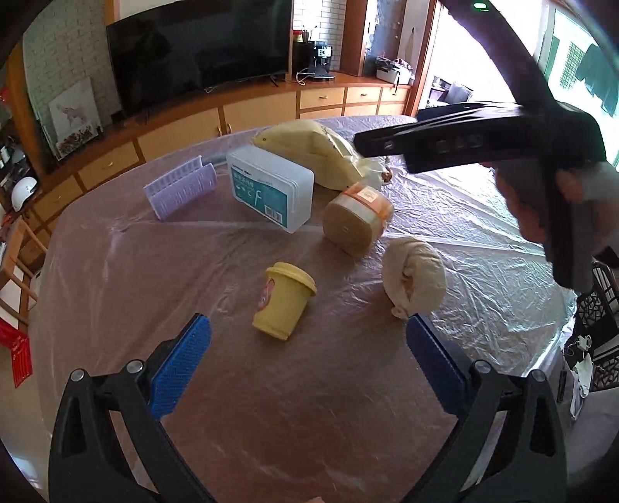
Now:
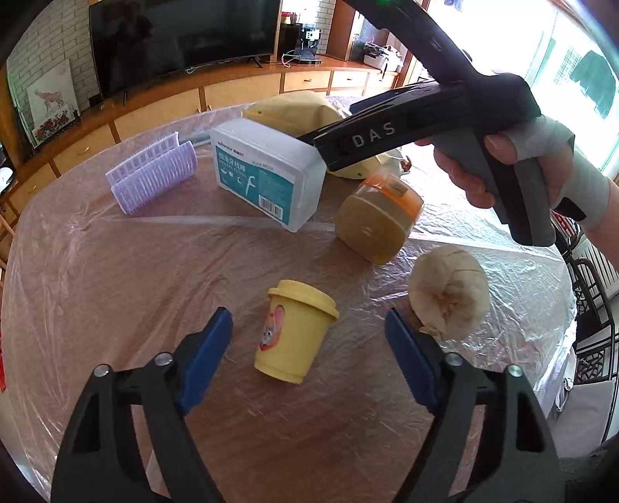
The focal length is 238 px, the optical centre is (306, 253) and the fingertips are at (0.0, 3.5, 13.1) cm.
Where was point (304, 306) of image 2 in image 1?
[290, 280]
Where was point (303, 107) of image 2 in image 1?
[298, 134]
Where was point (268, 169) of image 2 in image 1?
[269, 185]
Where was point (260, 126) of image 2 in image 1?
[263, 151]
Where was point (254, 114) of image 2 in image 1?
[260, 141]
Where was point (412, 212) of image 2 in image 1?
[381, 213]
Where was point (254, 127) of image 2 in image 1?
[259, 152]
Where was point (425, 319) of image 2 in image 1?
[395, 300]
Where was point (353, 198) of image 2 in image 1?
[333, 204]
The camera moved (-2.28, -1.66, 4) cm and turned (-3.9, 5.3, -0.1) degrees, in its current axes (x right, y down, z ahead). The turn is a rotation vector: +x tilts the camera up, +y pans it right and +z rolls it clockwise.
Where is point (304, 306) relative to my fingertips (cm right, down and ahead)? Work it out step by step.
Same point in image 1: (290, 280)
Lens distortion: small
Corrected for the turn = (290, 280) rotated by (3.9, -5.3, 0.1) degrees = (268, 264)
Shift in y = 264 − 306 = -42 px
Pixels from centre = 264 − 253 = 11 px
Depth = (focal length × move down − pixels from centre × move ahead) ÷ shift = (238 × (-1.66) − 11 × 4) ÷ (-42) = (-395.08 − 44) ÷ (-42) = -439.08 ÷ (-42) = 10.5 cm
Right of the camera = (x − centre x) × depth ÷ focal length = (304 − 306) × 10.5 ÷ 238 = -0.1 cm
Down from the camera = (y − centre y) × depth ÷ focal length = (306 − 253) × 10.5 ÷ 238 = 2.3 cm
From the fingertips = (right, down, depth) − fingertips = (-0.1, 2.3, 10.5) − (0.0, 3.5, 13.1) = (-0.1, -1.2, -2.6) cm
Would the fingertips close on that exact spot? maybe
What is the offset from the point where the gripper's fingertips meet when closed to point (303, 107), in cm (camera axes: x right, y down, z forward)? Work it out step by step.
Same point in image 1: (298, 134)
Lens distortion: large, but it mostly cancels out here
Corrected for the turn = (298, 134) rotated by (3.9, -5.3, 0.1) degrees = (275, 112)
Shift in x = 275 − 303 = -28 px
Pixels from centre = 275 − 306 = -31 px
Depth = (focal length × move right − pixels from centre × move ahead) ÷ shift = (238 × (-2.28) − (-31) × 4) ÷ (-28) = (-542.64 − (-124)) ÷ (-28) = -418.64 ÷ (-28) = 15.0 cm
Right of the camera ≈ -0.2 cm
Down from the camera ≈ -10.6 cm
From the fingertips = (right, down, depth) − fingertips = (-0.2, -10.6, 15.0) − (0.0, 3.5, 13.1) = (-0.2, -14.1, 1.9) cm
Would the fingertips close on that exact spot? no
